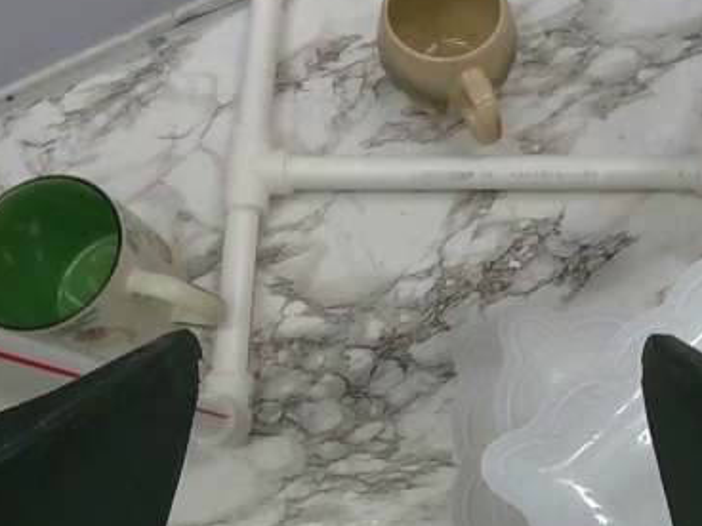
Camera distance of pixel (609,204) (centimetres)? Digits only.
53.8
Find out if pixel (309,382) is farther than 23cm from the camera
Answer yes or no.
Yes
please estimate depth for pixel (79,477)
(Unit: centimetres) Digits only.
10.8
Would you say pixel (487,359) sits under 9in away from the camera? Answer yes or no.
No
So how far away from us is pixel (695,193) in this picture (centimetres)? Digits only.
52.7
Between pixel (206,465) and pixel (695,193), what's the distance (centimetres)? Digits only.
40.3
